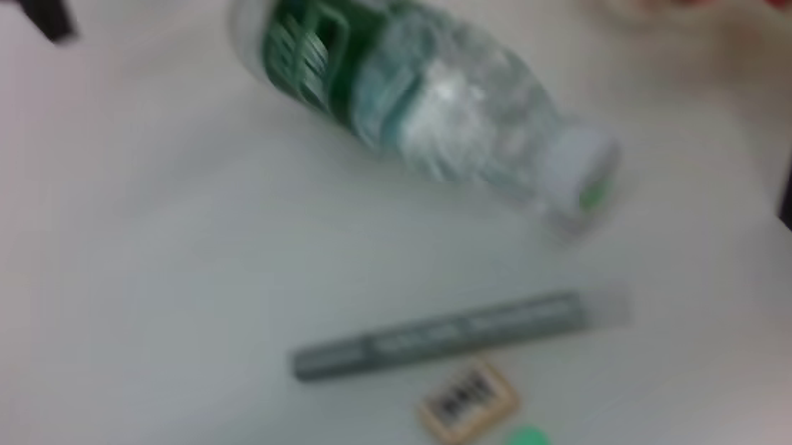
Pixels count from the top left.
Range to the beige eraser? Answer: 0.310 metres
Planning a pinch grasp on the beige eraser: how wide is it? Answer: 0.022 metres
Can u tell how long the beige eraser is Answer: 0.033 metres
